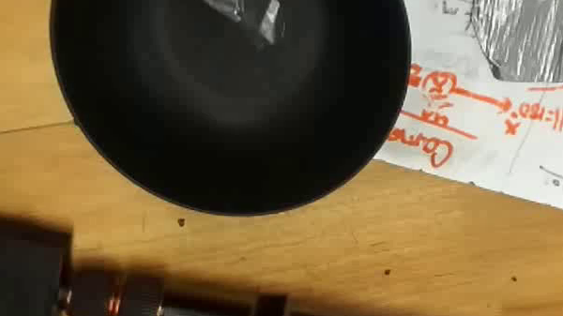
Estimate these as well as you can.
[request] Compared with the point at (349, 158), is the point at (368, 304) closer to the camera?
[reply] No
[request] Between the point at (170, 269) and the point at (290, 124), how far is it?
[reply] 5.4 inches
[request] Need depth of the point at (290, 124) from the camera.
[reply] 16.3 inches
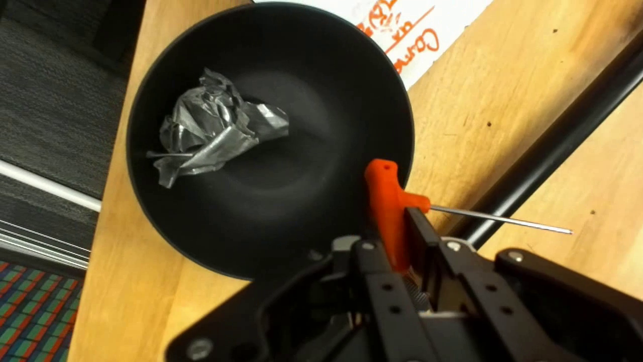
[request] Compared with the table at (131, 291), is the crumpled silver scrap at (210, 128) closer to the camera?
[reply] Yes
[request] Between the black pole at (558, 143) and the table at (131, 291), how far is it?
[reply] 14.5 inches
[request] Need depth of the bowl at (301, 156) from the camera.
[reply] 11.4 inches
